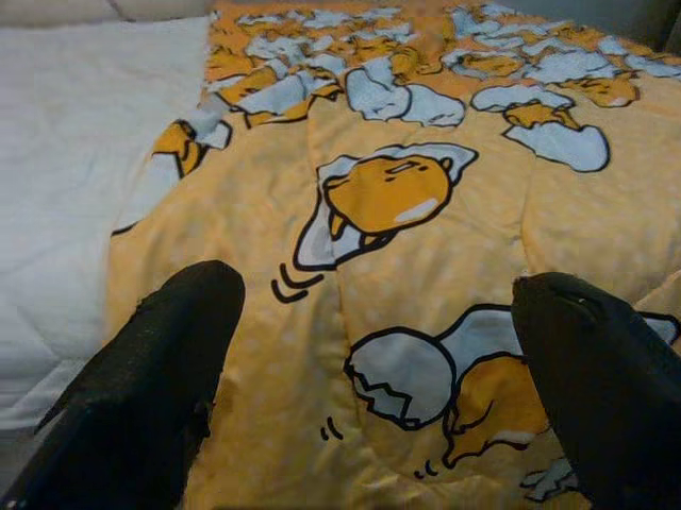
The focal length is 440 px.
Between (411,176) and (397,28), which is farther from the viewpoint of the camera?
(397,28)

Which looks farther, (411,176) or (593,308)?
(411,176)

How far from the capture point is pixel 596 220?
0.406 metres

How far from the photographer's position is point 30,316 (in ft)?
1.190

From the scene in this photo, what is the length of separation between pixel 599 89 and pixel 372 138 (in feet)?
1.264

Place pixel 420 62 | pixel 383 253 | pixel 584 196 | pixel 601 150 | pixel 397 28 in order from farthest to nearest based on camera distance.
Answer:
pixel 397 28, pixel 420 62, pixel 601 150, pixel 584 196, pixel 383 253

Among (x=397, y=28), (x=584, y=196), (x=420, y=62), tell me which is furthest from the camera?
(x=397, y=28)

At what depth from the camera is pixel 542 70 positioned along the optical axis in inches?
28.56

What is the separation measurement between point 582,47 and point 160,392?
1.020 meters

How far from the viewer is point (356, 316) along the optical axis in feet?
1.193

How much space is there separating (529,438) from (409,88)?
0.491 m

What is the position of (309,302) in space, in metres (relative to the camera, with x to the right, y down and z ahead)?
(-0.028, 0.035, 0.356)

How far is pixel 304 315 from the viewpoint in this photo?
1.159ft

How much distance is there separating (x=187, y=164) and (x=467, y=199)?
0.282 m

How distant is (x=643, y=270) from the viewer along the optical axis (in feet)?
1.285

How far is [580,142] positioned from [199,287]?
0.544 m

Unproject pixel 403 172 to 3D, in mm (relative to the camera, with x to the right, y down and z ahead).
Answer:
(63, -92, 456)

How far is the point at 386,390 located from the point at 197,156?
29.8 centimetres

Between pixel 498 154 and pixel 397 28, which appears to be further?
pixel 397 28

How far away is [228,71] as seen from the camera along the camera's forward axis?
75.9 centimetres

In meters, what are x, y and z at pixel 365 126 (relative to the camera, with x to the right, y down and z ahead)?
(0.027, -0.165, 0.538)

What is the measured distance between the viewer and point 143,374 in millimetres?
61

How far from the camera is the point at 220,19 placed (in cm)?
110.0
